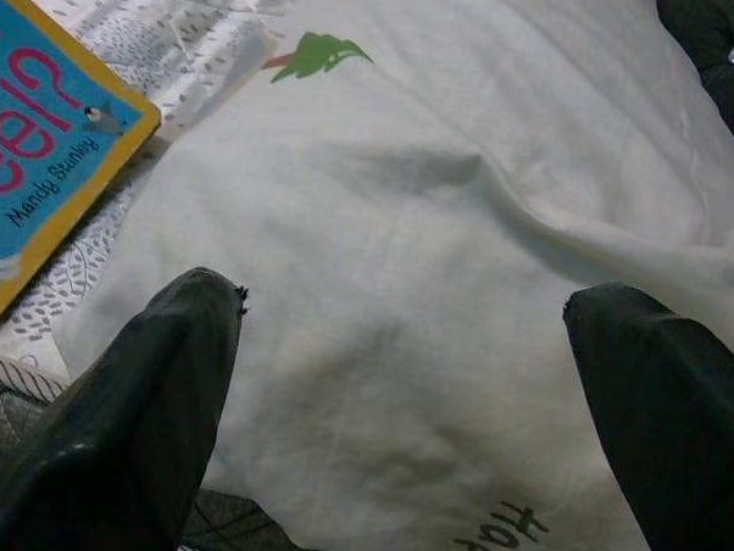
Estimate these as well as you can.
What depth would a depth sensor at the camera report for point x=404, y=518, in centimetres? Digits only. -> 18.5
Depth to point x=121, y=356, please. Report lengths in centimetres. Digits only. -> 6.5
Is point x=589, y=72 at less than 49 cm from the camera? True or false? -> true
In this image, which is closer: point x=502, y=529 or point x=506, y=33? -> point x=502, y=529
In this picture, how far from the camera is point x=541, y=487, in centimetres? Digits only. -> 16.2
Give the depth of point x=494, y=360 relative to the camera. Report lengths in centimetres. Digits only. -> 15.6
